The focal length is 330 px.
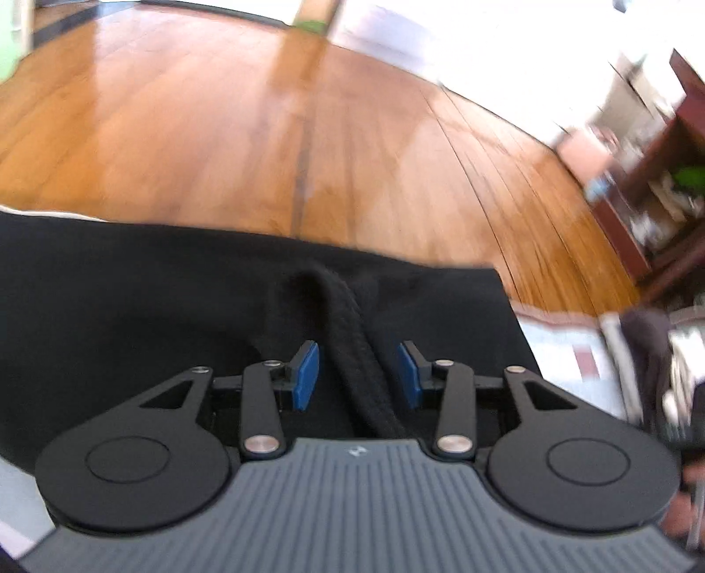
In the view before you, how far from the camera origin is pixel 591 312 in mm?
609

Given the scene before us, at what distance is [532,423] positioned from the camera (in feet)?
0.217

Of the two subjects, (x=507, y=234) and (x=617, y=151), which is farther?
(x=617, y=151)

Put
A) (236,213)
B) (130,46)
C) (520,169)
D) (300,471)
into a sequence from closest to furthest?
1. (300,471)
2. (236,213)
3. (130,46)
4. (520,169)

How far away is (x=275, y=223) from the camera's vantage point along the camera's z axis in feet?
1.265

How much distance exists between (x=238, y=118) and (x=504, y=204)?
58.5cm

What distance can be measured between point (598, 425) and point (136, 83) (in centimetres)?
76.0

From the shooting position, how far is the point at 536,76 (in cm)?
109.0

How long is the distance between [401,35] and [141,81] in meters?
0.960

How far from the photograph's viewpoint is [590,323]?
1.897ft

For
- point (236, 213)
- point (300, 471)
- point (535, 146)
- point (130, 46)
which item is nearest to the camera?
point (300, 471)

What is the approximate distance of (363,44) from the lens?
40.17 inches

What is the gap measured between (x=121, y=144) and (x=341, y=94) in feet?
1.698

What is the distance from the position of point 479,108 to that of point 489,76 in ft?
0.540

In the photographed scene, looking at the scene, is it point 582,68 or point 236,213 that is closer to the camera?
point 236,213

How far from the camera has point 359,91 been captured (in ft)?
2.453

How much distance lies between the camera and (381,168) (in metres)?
0.558

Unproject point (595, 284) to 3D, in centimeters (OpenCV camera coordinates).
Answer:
(61.7, 0.7, 70.0)

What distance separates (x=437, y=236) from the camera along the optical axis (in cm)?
50.5

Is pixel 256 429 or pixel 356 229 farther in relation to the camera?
pixel 356 229

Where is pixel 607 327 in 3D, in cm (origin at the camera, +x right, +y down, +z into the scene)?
(51.9, 9.5, 53.9)

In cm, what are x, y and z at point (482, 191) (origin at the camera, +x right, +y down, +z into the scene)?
(27.6, -20.0, 67.9)

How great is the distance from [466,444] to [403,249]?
401 mm
